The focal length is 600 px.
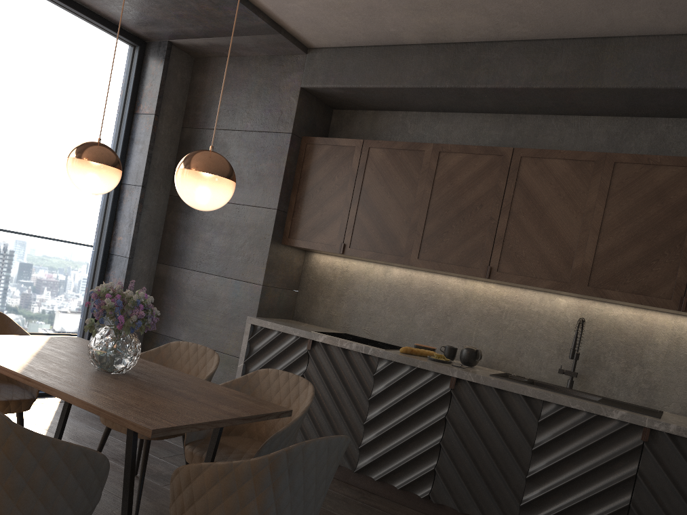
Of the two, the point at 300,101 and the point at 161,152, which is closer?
the point at 300,101

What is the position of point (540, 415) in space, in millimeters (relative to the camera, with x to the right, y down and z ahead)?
(1149, 916, 3416)

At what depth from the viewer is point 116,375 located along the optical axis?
2.50 m

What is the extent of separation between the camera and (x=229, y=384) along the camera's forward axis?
3.02 m

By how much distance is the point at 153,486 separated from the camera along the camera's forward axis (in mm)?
3286

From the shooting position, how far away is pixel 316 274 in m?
5.01

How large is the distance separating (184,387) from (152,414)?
1.69 ft

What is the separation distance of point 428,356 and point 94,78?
3.39 metres

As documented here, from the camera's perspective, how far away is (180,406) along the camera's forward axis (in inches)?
86.0

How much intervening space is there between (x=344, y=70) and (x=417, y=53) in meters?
0.58

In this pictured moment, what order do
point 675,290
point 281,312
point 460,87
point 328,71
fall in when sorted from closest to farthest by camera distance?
point 675,290 < point 460,87 < point 328,71 < point 281,312

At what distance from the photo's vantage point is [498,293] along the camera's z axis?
4.22 metres

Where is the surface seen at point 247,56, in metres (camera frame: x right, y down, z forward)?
(-0.78, -1.63, 5.05)

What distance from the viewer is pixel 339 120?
5.11m

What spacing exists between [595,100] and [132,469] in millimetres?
3371

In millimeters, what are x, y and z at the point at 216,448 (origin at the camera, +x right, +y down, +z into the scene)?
(-538, 807, 2464)

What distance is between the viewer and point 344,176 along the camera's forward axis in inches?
181

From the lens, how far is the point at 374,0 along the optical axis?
3785mm

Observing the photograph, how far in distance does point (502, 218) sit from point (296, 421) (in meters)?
2.04

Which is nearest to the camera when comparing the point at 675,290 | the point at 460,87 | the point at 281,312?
the point at 675,290

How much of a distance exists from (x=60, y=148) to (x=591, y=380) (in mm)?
4205

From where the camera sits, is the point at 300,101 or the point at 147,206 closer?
the point at 300,101

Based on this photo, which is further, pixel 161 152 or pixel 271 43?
pixel 161 152
